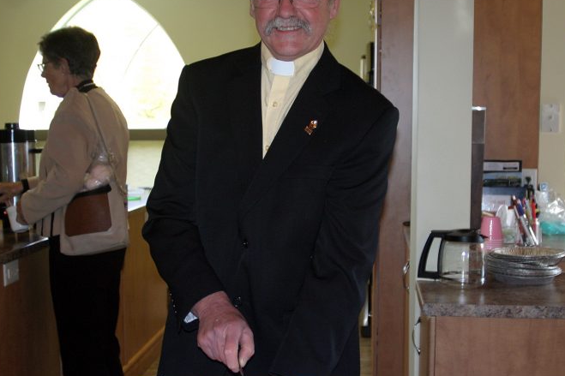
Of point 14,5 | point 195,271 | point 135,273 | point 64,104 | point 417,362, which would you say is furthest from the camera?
point 14,5

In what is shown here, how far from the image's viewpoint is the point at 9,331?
3006 mm

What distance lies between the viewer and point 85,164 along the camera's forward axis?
3.12 metres

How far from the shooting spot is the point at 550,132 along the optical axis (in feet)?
14.1

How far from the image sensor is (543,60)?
4.25 meters

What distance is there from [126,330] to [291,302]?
282 cm

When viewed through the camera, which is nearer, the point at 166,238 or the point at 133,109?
the point at 166,238

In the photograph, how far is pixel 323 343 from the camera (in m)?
1.53

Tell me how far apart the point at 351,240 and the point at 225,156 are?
11.9 inches

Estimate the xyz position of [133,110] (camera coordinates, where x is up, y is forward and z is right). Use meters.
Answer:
(0.78, 8.02, -1.49)

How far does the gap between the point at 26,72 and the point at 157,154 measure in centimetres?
148

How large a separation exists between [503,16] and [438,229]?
61.0 inches

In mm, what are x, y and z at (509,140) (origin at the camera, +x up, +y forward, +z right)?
(228, 3806, 1081)

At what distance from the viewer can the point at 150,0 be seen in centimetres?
765

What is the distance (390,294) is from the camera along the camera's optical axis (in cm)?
374

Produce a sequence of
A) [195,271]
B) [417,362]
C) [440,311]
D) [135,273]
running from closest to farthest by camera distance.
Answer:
[195,271] → [440,311] → [417,362] → [135,273]

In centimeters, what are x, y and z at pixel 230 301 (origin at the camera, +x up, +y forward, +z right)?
(-22, 158, -10)

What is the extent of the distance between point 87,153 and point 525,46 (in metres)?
2.05

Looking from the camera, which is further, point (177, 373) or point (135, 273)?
point (135, 273)

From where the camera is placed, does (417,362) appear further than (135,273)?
No

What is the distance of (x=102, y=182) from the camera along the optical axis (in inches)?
125

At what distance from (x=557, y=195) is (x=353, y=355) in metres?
2.61

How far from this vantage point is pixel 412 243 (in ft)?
8.90
